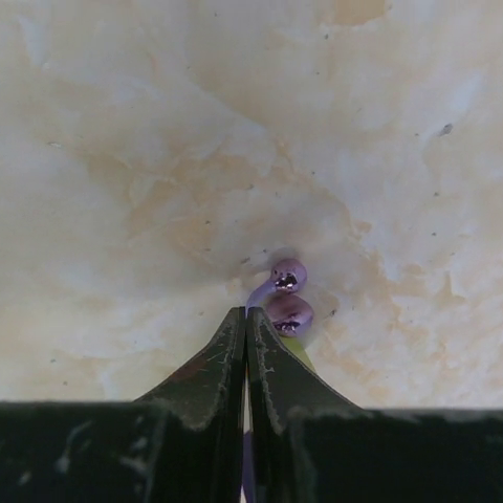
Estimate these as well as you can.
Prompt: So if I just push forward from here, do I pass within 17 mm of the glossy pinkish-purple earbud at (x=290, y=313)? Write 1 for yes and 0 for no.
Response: 0

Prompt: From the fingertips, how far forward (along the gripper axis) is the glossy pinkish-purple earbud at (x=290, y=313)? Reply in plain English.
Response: For the fingertips to be even with the glossy pinkish-purple earbud at (x=290, y=313), the arm must advance 17 mm.

